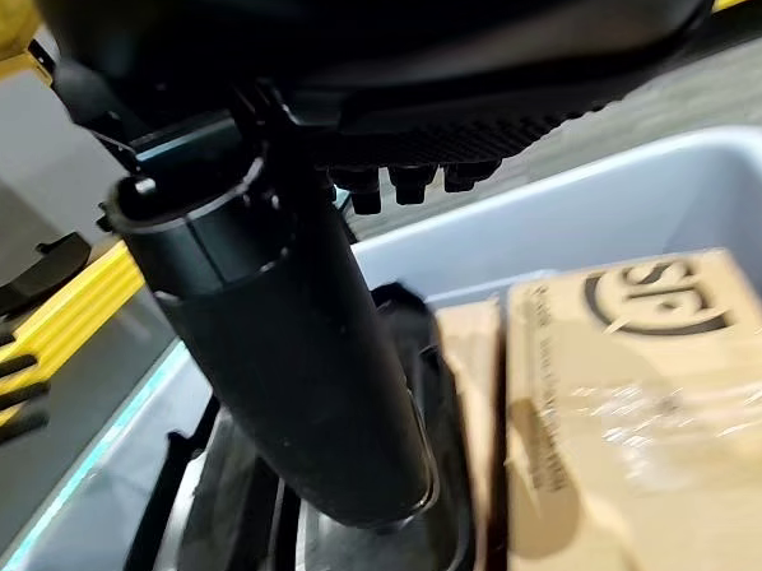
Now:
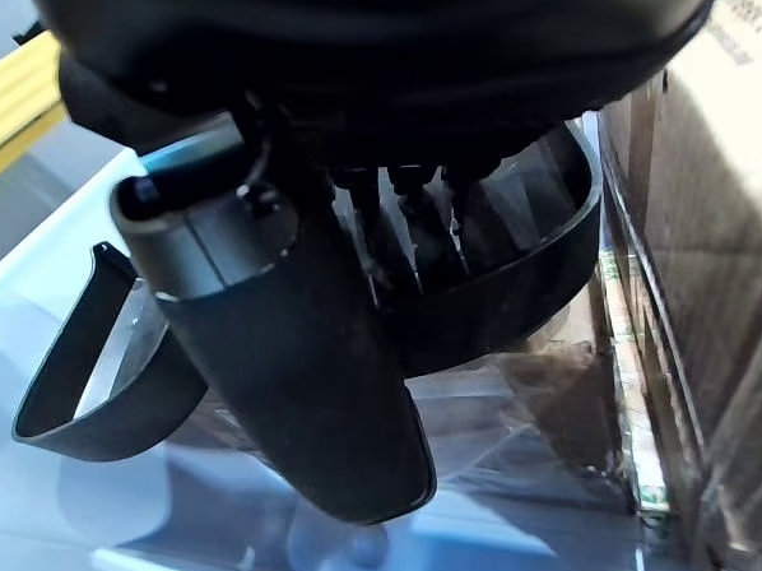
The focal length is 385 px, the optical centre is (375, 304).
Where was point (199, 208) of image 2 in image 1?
on the gripper
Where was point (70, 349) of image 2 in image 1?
[148, 556]
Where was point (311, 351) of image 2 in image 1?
on the gripper
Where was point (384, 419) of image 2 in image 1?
on the gripper
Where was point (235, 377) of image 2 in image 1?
on the gripper
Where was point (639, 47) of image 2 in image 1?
on the gripper
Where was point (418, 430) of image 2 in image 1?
on the gripper
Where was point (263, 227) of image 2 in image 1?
on the gripper
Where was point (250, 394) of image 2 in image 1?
on the gripper
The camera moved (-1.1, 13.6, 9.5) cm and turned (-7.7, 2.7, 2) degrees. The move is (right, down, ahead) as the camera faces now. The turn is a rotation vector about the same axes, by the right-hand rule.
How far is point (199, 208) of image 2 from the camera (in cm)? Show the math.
Same point in image 1: it moves with the camera, so can't triangulate
Estimated depth ≈ 5.0 cm
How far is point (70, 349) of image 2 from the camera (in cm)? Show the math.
Same point in image 1: (148, 556)
Lens distortion: small
Corrected for the turn = (148, 556) rotated by (7.7, -2.7, -2) degrees = (149, 501)
Shift in y = 501 − 349 = 152 px
Pixels from centre = 501 − 304 = 197 px
Depth = (focal length × move down − pixels from centre × move ahead) ÷ shift = (385 × 13.6 − 197 × 9.5) ÷ 152 = (5236 − 1871.5) ÷ 152 = 3364.5 ÷ 152 = 22.1 cm
